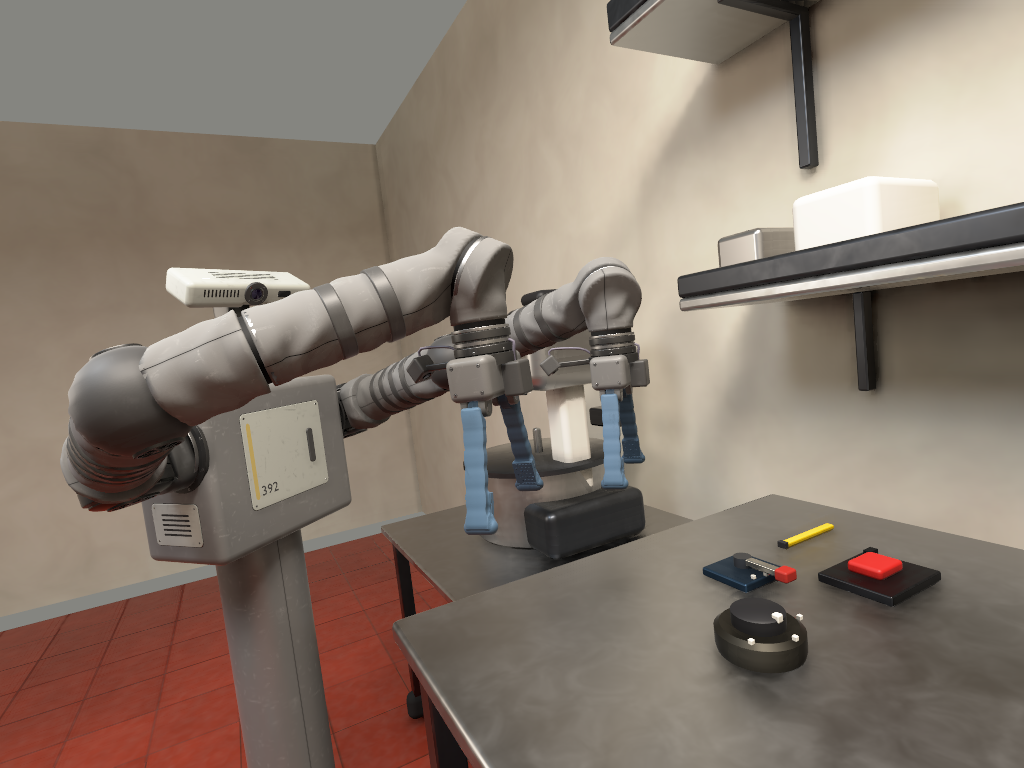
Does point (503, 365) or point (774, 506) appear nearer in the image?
point (503, 365)

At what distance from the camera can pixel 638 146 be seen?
1773 mm

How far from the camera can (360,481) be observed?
14.274ft

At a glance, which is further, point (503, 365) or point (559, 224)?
point (559, 224)

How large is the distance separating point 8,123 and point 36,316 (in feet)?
3.856

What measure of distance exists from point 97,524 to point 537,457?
3.428m

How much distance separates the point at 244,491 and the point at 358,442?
3.553m

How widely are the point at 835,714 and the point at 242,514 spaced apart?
0.840m

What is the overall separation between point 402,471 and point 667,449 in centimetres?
305.9

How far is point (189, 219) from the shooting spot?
3785 millimetres

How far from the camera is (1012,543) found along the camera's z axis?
1038 millimetres

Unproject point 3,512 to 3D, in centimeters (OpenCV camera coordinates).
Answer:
(-312.2, 78.9, 336.3)

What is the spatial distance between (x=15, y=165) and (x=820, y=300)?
445.2cm

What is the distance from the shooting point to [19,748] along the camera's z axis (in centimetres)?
208.7

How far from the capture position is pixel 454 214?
3159 millimetres

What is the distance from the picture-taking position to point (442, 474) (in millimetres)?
3986

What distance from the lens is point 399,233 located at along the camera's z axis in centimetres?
411.7

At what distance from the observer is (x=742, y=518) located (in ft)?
3.816

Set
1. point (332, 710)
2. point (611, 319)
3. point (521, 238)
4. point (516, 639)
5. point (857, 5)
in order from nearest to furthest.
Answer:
point (611, 319), point (516, 639), point (857, 5), point (332, 710), point (521, 238)

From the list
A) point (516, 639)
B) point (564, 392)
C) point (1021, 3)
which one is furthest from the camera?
point (564, 392)

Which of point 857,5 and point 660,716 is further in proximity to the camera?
point 857,5

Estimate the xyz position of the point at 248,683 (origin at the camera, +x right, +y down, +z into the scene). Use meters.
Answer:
(-0.468, 0.532, 0.972)

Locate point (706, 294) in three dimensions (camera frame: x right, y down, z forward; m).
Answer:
(0.412, -0.190, 1.161)
